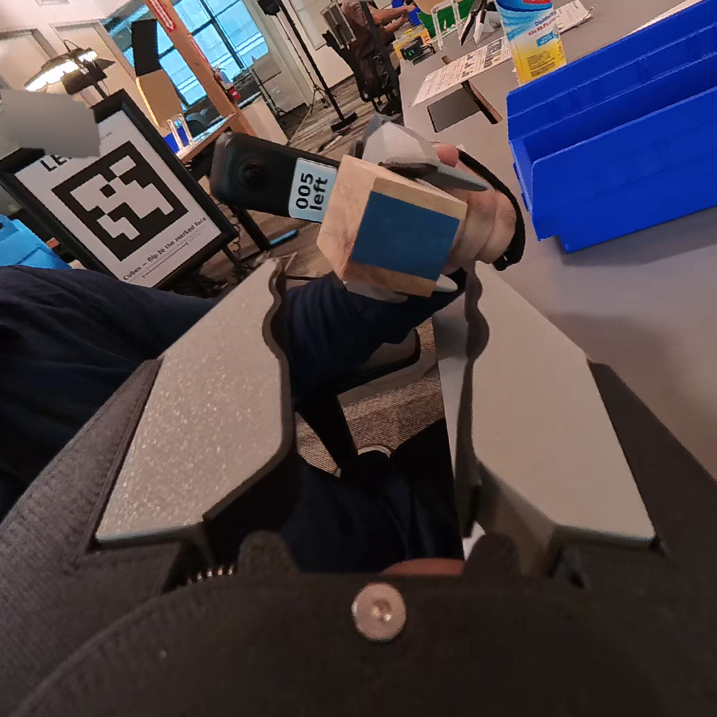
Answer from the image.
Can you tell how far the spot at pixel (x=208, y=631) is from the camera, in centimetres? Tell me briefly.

The depth is 5.3 cm.

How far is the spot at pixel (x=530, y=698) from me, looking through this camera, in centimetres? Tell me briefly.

Its depth is about 4.7 cm.

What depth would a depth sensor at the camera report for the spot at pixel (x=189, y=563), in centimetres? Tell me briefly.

Close to 6.6 cm.

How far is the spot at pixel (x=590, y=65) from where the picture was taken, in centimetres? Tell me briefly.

It's roughly 43.3 cm from the lens.

